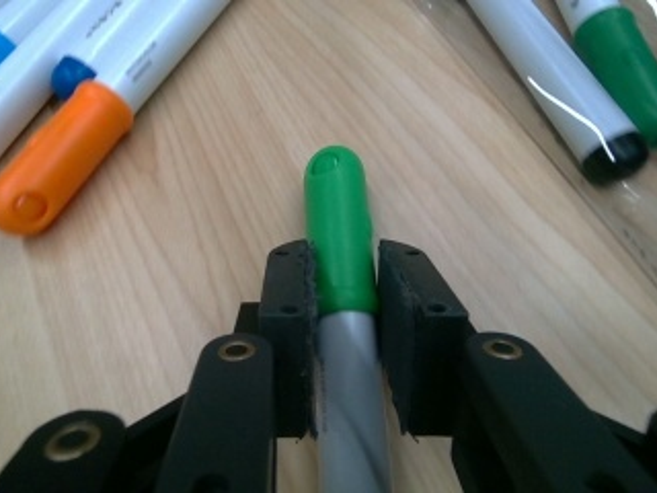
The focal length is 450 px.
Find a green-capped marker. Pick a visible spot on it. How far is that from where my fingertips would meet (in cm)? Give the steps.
Where the fingertips would meet: at (342, 281), depth ≈ 11.2 cm
Green-capped marker: at (339, 216), depth ≈ 9.7 cm
Forward = object depth − fingertip depth = 9.7 − 11.2 = -1.5 cm
Right of the fingertips ≈ -0.2 cm
Down from the fingertips ≈ -1.5 cm
Total distance = √(forward² + right² + down²) = √((-1.5)² + (-0.2)² + (-1.5)²) = 2.1 cm
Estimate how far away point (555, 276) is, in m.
0.116
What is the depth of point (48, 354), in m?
0.108
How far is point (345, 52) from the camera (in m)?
0.153
